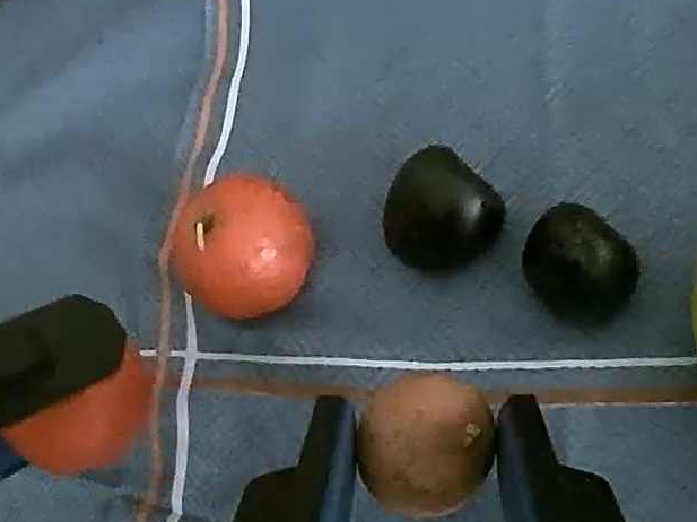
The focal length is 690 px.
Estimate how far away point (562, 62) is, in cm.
17.0
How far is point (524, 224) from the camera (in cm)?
15.9
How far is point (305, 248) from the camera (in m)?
0.165
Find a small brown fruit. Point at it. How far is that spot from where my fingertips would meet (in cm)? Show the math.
Where the fingertips would meet: pixel (424, 429), depth ≈ 12.9 cm
Small brown fruit: pixel (424, 428), depth ≈ 11.3 cm
Ahead = object depth − fingertip depth = 11.3 − 12.9 = -1.6 cm
Right of the fingertips ≈ 0.0 cm
Down from the fingertips ≈ -0.5 cm
Distance = √(ahead² + right² + down²) = √((-1.6)² + 0.0² + (-0.5)²) = 1.7 cm
